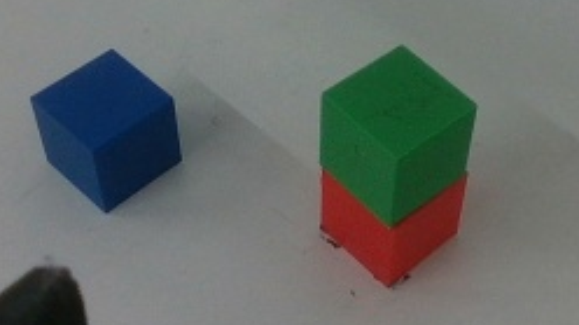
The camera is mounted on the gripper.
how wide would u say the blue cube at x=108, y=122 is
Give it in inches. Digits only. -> 2.8
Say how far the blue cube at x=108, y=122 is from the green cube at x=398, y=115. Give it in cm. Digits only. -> 14.8
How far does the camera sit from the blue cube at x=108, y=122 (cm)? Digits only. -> 51.2
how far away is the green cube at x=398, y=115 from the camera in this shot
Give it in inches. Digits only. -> 18.0
